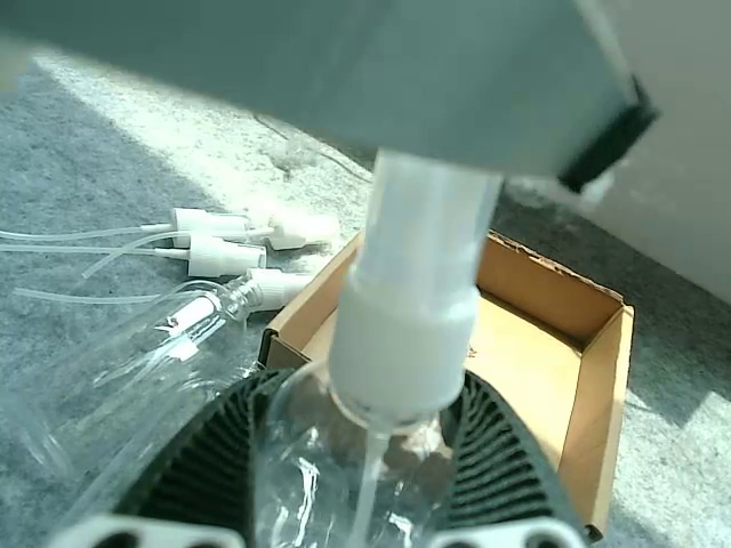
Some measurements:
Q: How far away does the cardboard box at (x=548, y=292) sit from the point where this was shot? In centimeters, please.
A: 31.9 cm, roughly.
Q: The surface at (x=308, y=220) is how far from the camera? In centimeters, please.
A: About 31.5 cm from the camera.
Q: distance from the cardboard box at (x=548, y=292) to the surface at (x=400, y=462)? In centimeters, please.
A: Estimated: 24.0 cm.
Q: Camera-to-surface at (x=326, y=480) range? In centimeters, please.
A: About 10.2 cm.
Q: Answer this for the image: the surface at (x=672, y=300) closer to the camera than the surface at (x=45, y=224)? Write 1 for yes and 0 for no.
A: 0
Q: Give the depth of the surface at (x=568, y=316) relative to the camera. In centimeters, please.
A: It's 32.1 cm away.
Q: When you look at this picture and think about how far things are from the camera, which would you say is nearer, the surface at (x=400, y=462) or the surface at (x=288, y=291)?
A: The surface at (x=400, y=462) is nearer.
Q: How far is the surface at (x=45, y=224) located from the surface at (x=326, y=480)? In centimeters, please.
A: About 25.8 cm.
